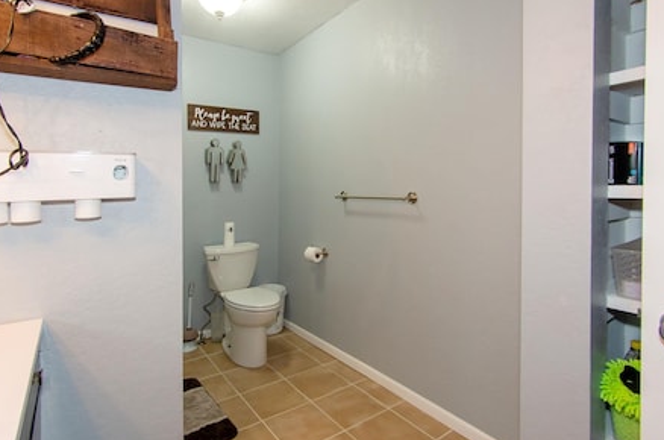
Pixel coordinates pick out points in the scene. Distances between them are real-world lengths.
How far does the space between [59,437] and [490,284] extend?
1758mm

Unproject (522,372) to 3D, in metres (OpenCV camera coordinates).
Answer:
(0.60, 0.47, 1.19)

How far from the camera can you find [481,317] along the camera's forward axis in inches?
70.7

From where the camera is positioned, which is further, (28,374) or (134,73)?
(134,73)

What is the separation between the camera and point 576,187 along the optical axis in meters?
1.03

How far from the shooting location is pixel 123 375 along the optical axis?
4.06 feet

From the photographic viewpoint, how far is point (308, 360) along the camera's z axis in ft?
8.83

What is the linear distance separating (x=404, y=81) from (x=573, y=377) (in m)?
1.61

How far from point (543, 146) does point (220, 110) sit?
2488mm

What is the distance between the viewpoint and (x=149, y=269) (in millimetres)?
1254

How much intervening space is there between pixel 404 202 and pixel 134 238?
1446mm

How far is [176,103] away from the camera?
124 centimetres

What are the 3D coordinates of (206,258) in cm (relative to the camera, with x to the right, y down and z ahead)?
(-98, 29, 278)

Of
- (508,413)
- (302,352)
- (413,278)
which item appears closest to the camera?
(508,413)

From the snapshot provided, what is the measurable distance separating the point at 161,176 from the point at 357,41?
171 centimetres

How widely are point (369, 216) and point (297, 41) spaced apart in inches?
64.8

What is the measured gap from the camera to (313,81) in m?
2.79

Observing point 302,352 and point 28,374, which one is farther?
point 302,352

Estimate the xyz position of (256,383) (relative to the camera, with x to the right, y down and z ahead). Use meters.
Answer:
(-0.49, 1.04, 2.37)

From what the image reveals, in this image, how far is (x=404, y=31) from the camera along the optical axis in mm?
2026

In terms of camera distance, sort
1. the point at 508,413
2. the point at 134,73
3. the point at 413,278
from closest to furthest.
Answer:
the point at 134,73 → the point at 508,413 → the point at 413,278

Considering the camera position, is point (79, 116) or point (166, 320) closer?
point (79, 116)

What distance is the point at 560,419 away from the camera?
3.67ft
